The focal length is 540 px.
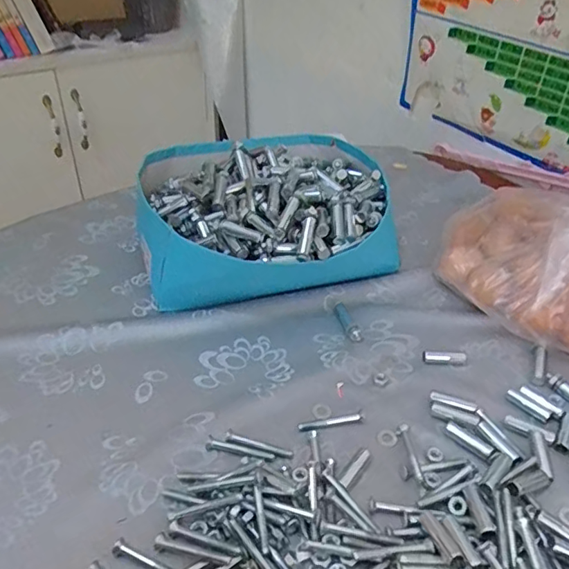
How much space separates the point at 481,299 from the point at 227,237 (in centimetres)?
26.7

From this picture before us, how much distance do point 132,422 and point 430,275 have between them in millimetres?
366

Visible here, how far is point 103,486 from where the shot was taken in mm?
403

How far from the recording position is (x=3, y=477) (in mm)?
410

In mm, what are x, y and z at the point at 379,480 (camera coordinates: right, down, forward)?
(73, 151, 415)

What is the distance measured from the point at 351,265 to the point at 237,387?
0.594ft

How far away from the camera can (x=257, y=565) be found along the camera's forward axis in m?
0.35

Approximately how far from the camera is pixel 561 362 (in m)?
0.52

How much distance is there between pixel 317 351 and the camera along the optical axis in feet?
1.74

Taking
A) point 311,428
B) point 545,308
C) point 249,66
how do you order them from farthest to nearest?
point 249,66 > point 545,308 > point 311,428

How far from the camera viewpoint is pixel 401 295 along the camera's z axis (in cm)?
59.9

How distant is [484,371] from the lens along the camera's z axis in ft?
1.66

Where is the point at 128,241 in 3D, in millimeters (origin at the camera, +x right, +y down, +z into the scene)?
(-195, -53, 673)

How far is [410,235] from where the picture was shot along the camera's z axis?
702mm

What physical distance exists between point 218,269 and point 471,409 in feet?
0.86

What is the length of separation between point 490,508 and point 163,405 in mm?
273

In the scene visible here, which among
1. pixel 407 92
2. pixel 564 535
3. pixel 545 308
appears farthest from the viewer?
pixel 407 92

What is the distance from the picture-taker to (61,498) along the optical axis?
0.40 metres

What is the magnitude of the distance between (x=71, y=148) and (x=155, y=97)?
24.3 centimetres

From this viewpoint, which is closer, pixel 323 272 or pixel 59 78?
pixel 323 272

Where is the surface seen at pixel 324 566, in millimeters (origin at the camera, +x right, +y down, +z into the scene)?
(26, 187, 359)

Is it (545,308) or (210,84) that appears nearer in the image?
(545,308)

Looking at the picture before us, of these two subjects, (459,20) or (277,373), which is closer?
(277,373)
